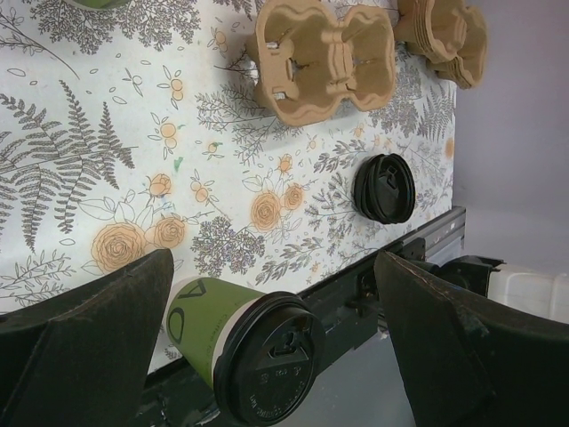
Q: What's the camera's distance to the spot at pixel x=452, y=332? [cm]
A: 8.5 centimetres.
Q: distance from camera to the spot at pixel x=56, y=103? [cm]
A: 22.2 centimetres.
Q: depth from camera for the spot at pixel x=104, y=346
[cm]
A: 9.2 centimetres.
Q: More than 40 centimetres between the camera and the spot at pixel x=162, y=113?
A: No.
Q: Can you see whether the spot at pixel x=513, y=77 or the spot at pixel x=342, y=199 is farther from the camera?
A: The spot at pixel x=513, y=77.
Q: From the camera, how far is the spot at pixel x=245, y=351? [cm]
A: 20.6 centimetres.
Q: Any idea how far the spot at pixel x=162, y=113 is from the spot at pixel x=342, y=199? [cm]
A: 25.2 centimetres.
